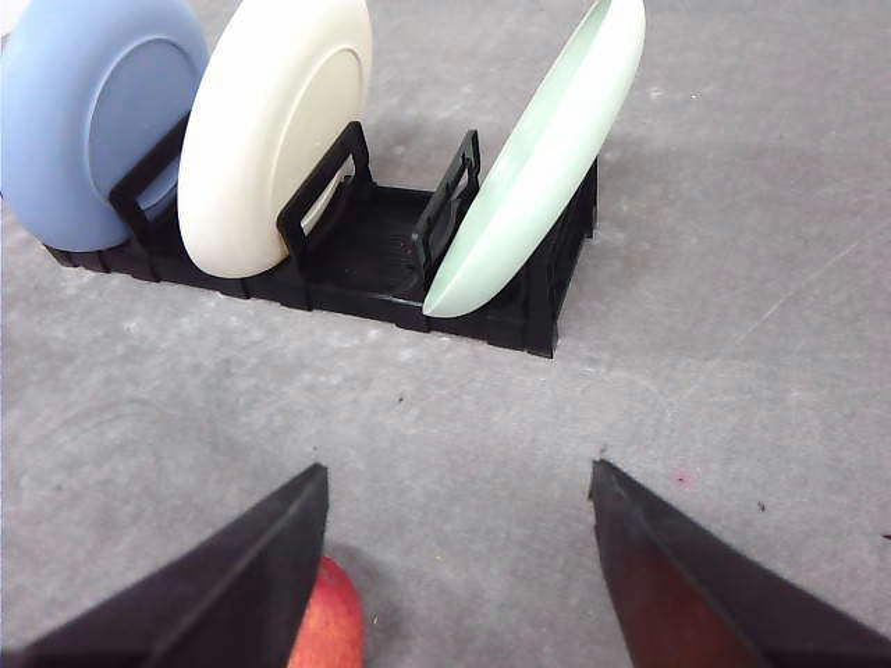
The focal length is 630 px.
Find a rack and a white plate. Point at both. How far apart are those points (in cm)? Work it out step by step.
Rack: pixel (366, 263), depth ~ 43.5 cm
White plate: pixel (283, 89), depth ~ 31.5 cm
Gap across the image ~ 7.7 cm
Depth gap = 43.5 - 31.5 = 12.0 cm
Straight-line distance = sqrt(gap across the image**2 + depth gap**2) = sqrt(7.7**2 + 12.0**2) = 14.3 cm
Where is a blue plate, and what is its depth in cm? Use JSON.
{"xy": [100, 75], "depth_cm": 36.0}
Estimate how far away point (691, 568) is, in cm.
8.4
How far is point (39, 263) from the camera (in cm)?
49.9
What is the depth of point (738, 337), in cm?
35.5
